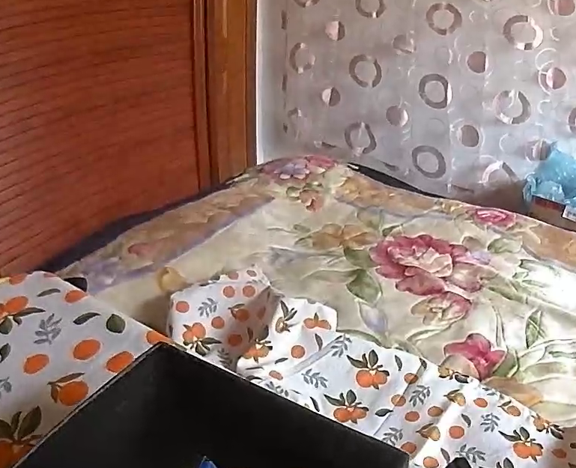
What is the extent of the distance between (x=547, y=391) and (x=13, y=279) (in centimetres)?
71.6

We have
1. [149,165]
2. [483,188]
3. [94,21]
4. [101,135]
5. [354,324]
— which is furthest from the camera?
[483,188]

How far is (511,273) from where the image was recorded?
3.045 ft

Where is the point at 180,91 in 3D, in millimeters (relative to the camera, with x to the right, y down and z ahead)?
(-290, -395, 1190)

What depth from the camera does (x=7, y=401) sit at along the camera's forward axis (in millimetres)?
247

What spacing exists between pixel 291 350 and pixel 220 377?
46.9 centimetres

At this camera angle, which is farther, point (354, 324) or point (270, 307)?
point (354, 324)

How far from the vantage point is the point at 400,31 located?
1792mm

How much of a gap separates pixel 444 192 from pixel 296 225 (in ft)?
3.474

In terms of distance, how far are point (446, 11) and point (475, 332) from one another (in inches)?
57.65

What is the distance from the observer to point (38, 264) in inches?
36.60

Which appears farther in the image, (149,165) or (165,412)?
(149,165)

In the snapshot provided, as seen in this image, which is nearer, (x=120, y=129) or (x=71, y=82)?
(x=71, y=82)

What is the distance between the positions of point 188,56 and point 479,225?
2.904 feet

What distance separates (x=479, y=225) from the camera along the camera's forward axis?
1.118 metres

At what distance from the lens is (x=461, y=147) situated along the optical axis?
183.4 centimetres

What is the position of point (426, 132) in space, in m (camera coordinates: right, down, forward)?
(0.574, -0.455, 1.898)

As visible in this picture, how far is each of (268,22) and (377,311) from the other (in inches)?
70.02

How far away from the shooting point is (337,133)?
6.997ft

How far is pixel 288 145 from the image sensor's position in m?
2.300

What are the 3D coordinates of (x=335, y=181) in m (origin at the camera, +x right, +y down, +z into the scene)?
(0.134, -0.152, 1.318)

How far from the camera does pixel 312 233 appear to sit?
110.3 centimetres

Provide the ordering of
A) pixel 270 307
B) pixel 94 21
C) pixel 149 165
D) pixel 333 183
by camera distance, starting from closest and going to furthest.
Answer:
pixel 270 307, pixel 94 21, pixel 149 165, pixel 333 183
